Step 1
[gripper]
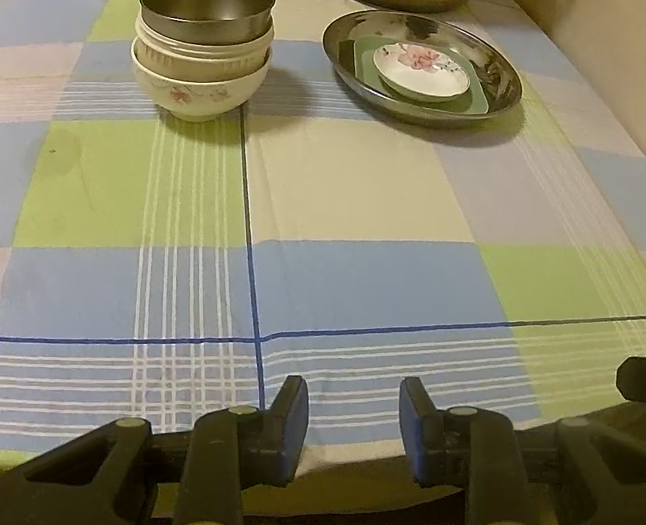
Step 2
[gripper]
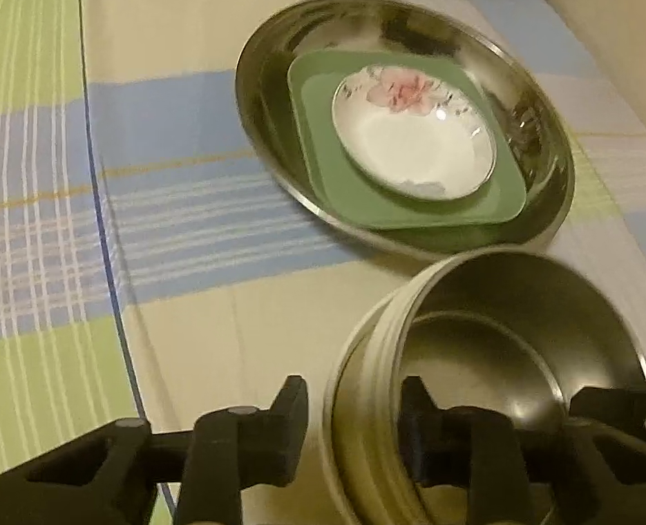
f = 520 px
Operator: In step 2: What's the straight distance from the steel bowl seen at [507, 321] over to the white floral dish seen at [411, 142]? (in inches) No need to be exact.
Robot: ~6 in
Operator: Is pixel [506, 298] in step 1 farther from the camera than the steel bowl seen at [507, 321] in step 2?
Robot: Yep
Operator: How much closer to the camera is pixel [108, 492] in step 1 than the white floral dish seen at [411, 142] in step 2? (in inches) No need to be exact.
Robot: 10 in
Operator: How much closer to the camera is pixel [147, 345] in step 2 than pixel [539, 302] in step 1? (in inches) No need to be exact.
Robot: 6 in
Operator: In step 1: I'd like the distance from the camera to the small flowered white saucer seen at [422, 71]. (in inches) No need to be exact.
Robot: ~21 in
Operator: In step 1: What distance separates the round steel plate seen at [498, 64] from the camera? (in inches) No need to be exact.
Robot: ~21 in
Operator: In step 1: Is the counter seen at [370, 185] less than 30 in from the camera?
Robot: Yep
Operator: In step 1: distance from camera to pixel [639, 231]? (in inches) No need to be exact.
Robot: ~17 in
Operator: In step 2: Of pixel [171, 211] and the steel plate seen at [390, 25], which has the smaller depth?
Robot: Pixel [171, 211]
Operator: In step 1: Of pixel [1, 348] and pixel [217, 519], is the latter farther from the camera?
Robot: Nope
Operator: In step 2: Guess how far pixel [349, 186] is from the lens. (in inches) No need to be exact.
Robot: ~11 in
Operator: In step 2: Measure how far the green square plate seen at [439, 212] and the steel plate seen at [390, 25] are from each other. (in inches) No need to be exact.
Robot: ~6 in
